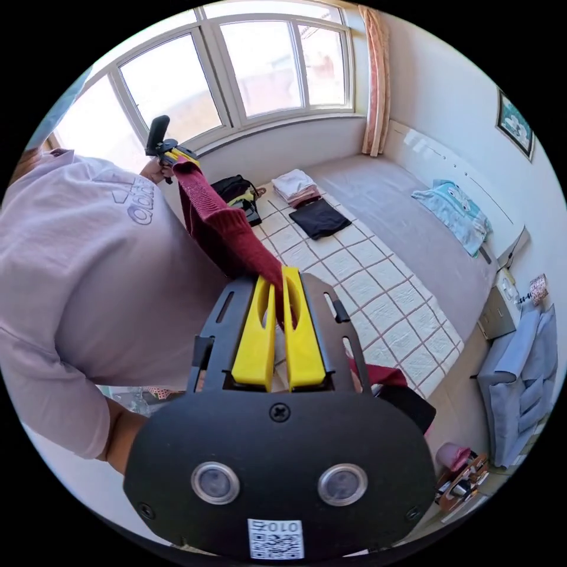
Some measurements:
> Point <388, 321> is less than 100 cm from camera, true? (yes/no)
Yes.
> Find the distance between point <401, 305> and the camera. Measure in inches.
About 30.3 in.
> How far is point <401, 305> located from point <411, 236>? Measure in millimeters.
About 573 mm, straight-line.
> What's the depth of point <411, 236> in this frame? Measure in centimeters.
Somewhere near 95.1 cm.
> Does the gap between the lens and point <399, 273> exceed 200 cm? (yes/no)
No.
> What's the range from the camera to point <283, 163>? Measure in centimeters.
Roughly 124.0 cm from the viewpoint.
